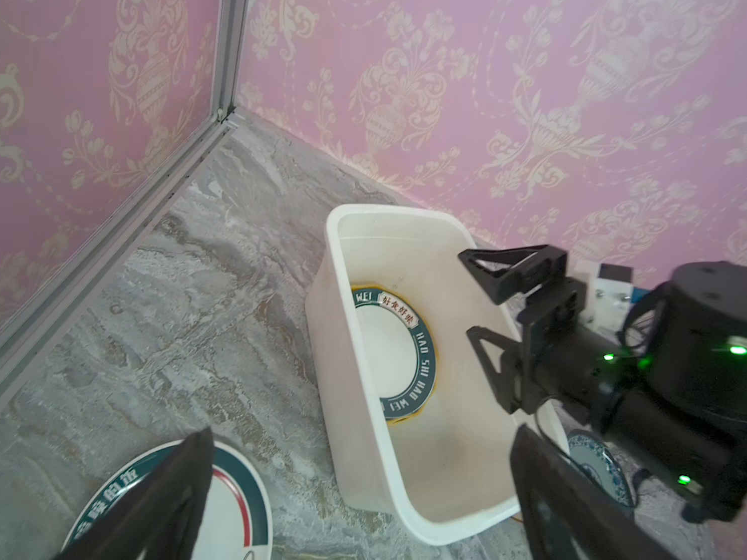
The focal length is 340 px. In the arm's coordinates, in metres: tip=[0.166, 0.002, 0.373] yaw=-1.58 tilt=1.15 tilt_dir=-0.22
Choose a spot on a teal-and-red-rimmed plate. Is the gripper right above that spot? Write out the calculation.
Teal-and-red-rimmed plate: pixel (237, 519)
Where the gripper would land: (215, 503)
Gap right in the image ≈ 0.023 m
Gap up in the image ≈ -0.012 m
Image right, in the arm's axes = (cos(yaw), sin(yaw)) = (cos(-1.58), sin(-1.58)) = (-0.009, -1.000)
Image up, in the arm's axes = (-sin(yaw), cos(yaw)) = (1.000, -0.009)
Move = gap right × image right + gap up × image up = 0.023 × (-0.009, -1.000) + (-0.012) × (1.000, -0.009) = (-0.012, -0.023) m
New position = tip + move = (0.166, 0.002) + (-0.012, -0.023) = (0.154, -0.021) m
Distance to move = √((-0.012)² + (-0.023)²) = 0.026 m
Lined up (within 0.02 m)? 0.026 ≥ 0.02, so no
